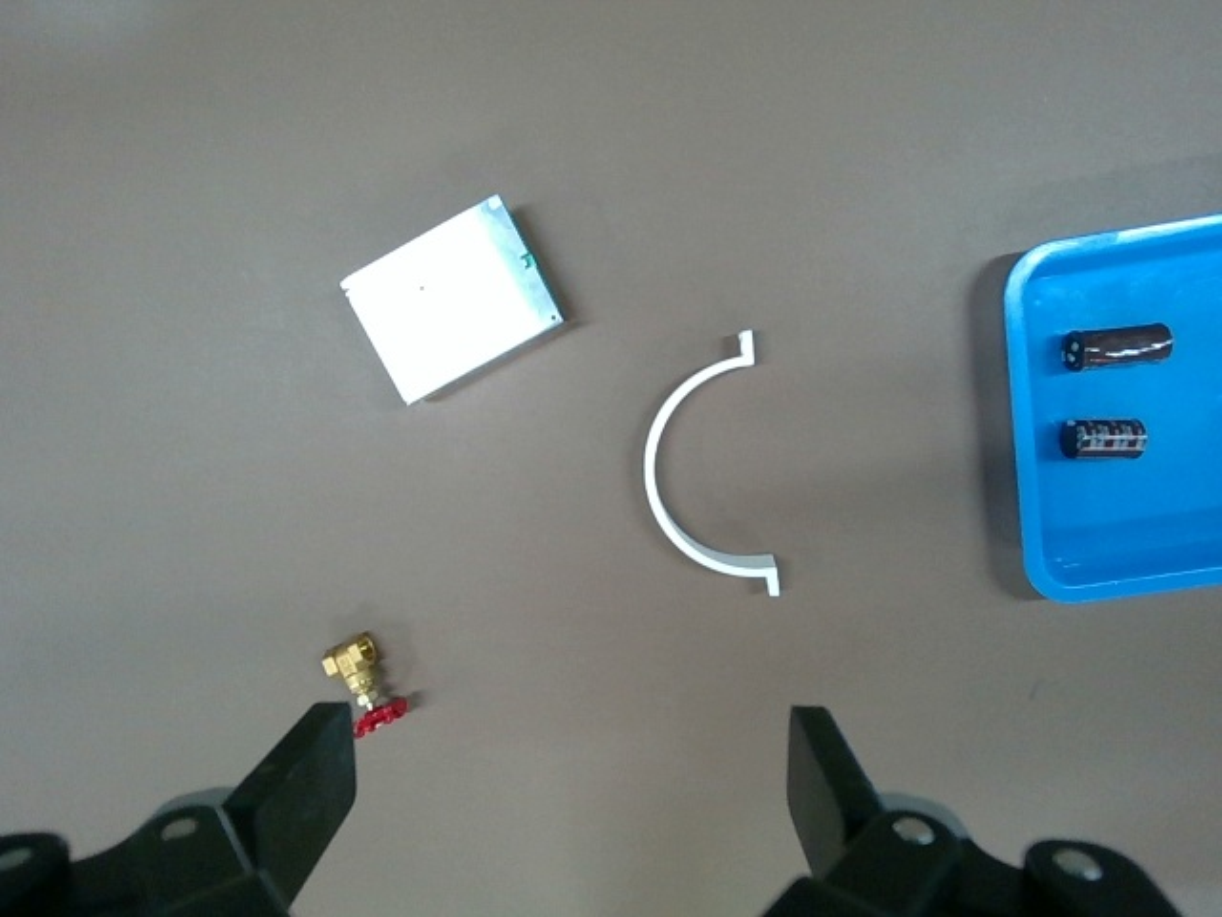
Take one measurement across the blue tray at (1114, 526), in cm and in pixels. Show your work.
True span ~ 26.0 cm
Edge pixels: (1113, 234), (1113, 597)
Span in pixels = 597 - 234 = 363 px
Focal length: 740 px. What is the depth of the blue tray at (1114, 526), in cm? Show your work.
Depth = focal length * true span / span in pixels = 740 * 26.0 / 363 = 53.0 cm
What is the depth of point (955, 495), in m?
0.567
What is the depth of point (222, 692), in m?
0.619
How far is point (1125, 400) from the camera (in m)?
0.548
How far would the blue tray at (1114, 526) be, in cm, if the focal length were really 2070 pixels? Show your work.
Depth = focal length * true span / span in pixels = 2070 * 26.0 / 363 = 148.3 cm
